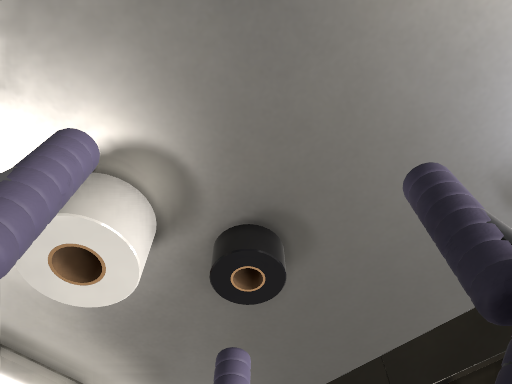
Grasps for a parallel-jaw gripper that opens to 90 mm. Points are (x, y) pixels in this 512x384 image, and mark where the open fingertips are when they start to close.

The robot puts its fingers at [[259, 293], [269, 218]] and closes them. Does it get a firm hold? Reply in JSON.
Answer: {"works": true}

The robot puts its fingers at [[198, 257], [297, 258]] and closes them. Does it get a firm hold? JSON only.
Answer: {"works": true}

